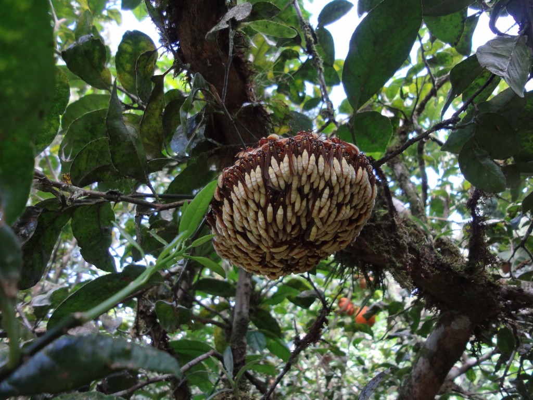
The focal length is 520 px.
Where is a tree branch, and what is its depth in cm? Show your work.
Pixel: (97, 195)
Edges: (34, 180), (181, 205)
Span in pixels = √((181 - 34)² + (205 - 180)²) = 149 px
Actual span ≈ 11.6 cm
Depth = focal length × actual span / span in pixels = 520 × 11.6 / 149 = 40.5 cm
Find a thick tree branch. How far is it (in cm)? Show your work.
Pixel: (241, 319)
Edges: (236, 373), (244, 270)
Span in pixels = √((244 - 236)² + (373 - 270)²) = 103 px
Actual span ≈ 12.6 cm
Depth = focal length × actual span / span in pixels = 520 × 12.6 / 103 = 63.6 cm
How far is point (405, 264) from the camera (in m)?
0.515
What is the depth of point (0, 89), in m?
0.229
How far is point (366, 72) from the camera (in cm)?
45.8
